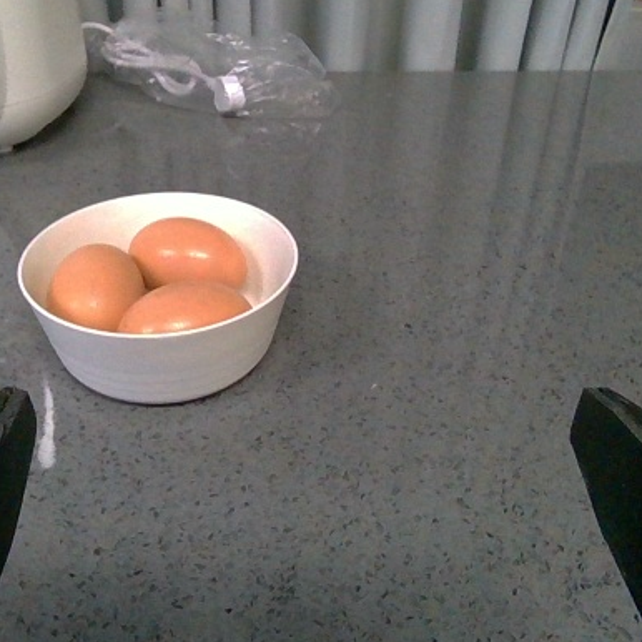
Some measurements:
- What's the depth to the bowl at column 175, row 366?
- That's 251 mm.
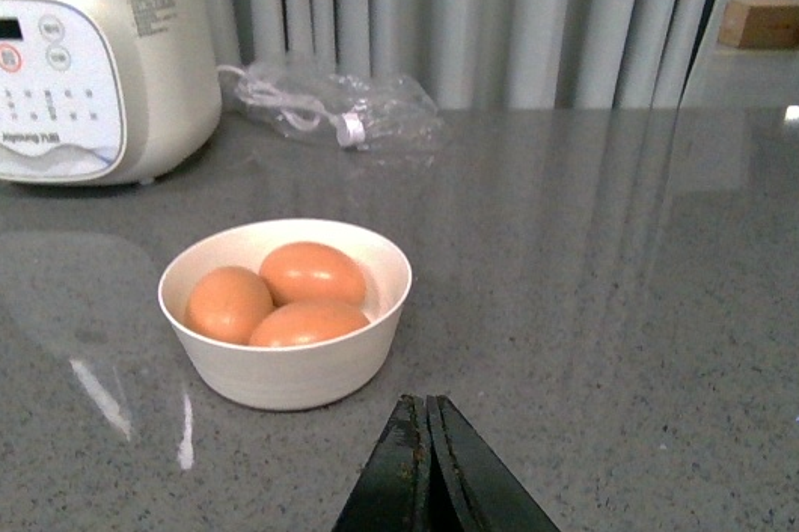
- What's the depth to the bowl at column 306, row 376?
- That's 253 mm.
